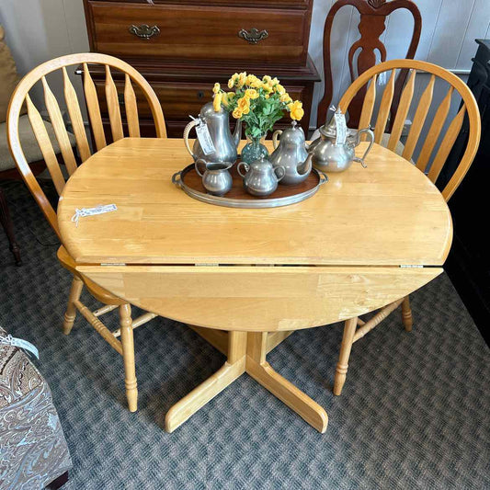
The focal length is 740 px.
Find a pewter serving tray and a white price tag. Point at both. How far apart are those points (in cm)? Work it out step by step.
Pewter serving tray: at (245, 198), depth ≈ 206.8 cm
White price tag: at (92, 211), depth ≈ 200.8 cm
Difference in the image plane ≈ 42.1 cm
Depth difference = 206.8 − 200.8 = 6.0 cm
Straight-line distance = √(difference in the image plane² + depth difference²) = √(42.1² + 6.0²) = 42.5 cm
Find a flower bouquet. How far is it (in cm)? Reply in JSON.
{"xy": [256, 108], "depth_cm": 202.2}
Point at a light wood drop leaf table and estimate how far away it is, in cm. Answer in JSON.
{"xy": [254, 254], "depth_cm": 188.9}
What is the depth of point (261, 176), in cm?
204.3
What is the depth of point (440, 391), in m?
2.408
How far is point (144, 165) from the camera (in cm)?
224.9
